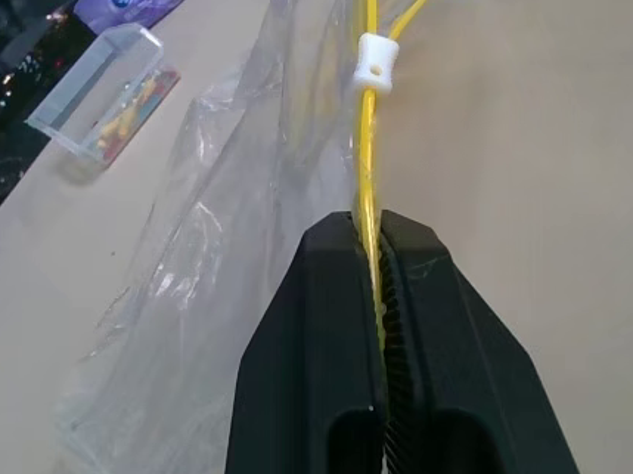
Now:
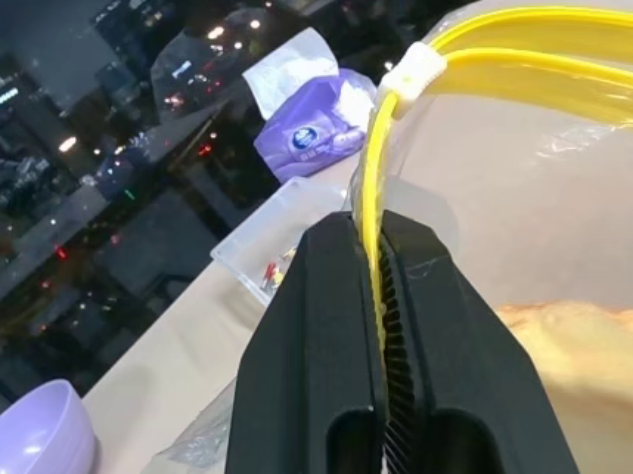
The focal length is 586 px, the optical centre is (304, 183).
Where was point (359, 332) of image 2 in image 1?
on the gripper
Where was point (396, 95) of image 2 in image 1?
moved
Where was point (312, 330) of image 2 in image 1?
on the gripper
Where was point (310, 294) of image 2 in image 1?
on the gripper
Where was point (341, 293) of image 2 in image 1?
on the gripper
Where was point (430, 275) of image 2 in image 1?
on the gripper
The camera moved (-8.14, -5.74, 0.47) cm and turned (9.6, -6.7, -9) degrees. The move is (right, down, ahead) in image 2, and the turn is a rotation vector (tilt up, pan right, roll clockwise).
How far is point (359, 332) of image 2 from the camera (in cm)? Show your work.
In image 1: it moves with the camera, so can't triangulate
Estimated depth ~ 6.7 cm
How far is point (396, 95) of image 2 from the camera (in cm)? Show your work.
In image 1: it moved, so can't triangulate
Estimated depth ~ 9.5 cm
